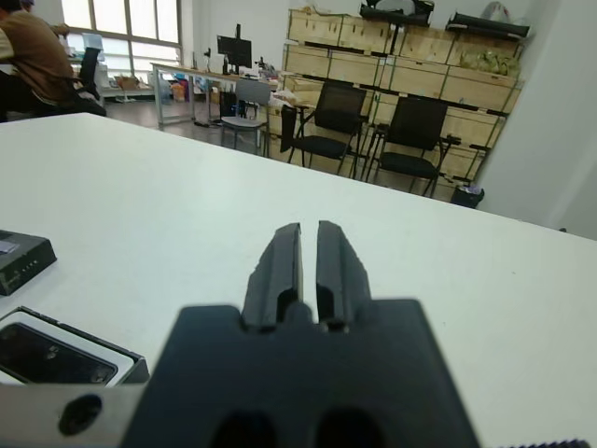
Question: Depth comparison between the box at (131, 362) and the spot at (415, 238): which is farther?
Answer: It would be the spot at (415, 238).

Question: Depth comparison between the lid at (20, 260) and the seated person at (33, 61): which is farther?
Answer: It would be the seated person.

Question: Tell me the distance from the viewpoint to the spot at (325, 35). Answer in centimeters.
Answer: Maybe 283.0 centimeters.

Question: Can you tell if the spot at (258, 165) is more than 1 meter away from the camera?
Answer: no

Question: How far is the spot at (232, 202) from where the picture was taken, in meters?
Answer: 0.451 meters or so.

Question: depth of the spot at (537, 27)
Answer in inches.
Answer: Around 81.6 inches.

